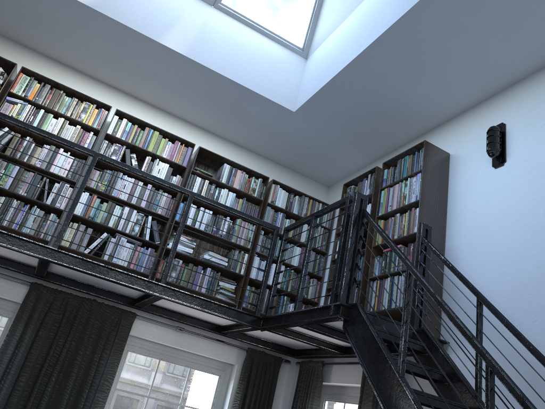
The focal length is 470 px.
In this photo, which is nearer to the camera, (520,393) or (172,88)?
(520,393)

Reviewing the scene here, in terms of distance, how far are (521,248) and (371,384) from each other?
1394 mm

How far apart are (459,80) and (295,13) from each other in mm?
1815

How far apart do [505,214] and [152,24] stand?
334cm

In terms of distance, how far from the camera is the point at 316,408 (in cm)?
428

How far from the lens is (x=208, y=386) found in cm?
466

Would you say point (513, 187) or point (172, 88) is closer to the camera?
point (513, 187)

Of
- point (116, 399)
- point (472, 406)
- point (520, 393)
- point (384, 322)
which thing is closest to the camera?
point (520, 393)

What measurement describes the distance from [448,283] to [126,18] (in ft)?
11.4

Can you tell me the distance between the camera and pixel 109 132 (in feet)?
15.0

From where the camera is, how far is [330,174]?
5.68 metres

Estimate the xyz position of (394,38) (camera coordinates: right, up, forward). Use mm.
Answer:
(934, 1132, 3622)

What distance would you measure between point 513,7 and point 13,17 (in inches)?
166

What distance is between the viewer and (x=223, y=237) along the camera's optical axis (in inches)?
188

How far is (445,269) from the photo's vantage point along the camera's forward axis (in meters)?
3.65

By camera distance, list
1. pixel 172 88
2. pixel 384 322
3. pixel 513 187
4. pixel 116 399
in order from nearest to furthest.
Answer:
pixel 384 322 → pixel 513 187 → pixel 116 399 → pixel 172 88

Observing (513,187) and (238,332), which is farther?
(238,332)

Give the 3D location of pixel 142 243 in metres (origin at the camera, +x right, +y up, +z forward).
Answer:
(-1.24, -0.55, 4.48)

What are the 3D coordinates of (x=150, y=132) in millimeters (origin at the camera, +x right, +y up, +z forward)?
(-1235, 535, 4788)

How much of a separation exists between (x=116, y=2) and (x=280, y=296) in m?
3.22

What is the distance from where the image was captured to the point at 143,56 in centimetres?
447

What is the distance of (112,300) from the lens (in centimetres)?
428

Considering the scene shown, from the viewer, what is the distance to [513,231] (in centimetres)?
322
